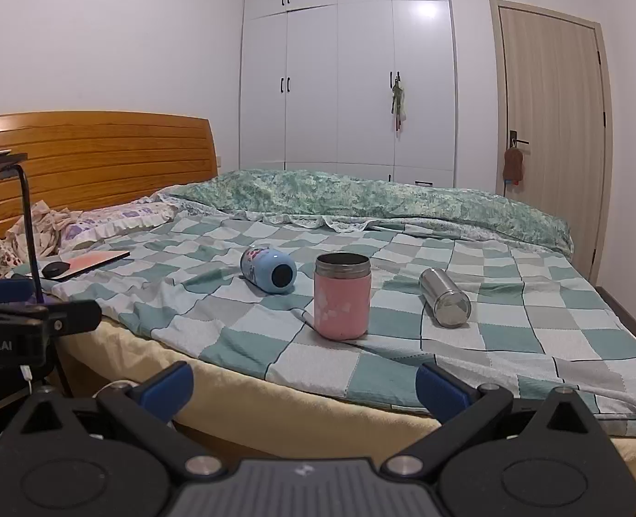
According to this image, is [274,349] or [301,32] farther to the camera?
[301,32]

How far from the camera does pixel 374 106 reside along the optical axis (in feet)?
7.471

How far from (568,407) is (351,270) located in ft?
1.271

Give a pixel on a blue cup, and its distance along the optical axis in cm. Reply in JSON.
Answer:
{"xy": [269, 269], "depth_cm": 63.5}

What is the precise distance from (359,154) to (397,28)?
1033mm

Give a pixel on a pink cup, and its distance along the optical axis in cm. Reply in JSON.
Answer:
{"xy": [342, 296], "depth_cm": 46.0}

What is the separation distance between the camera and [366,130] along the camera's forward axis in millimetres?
2342

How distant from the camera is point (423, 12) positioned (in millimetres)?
1946

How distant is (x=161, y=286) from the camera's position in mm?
595

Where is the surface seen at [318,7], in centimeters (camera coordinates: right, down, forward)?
(2.2, -201.3, 220.7)

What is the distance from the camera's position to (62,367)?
52.7 centimetres

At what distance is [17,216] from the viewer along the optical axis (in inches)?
40.08

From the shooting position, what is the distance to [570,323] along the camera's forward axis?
48.8cm

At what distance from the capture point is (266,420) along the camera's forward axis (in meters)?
0.357

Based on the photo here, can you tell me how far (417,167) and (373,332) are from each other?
6.592ft

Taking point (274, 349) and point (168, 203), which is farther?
point (168, 203)

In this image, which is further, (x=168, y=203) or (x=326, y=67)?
(x=326, y=67)

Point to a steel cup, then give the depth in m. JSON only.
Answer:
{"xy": [444, 297], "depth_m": 0.521}

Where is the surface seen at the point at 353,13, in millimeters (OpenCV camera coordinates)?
(287, -1885, 2128)

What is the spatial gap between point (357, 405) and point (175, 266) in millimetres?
638
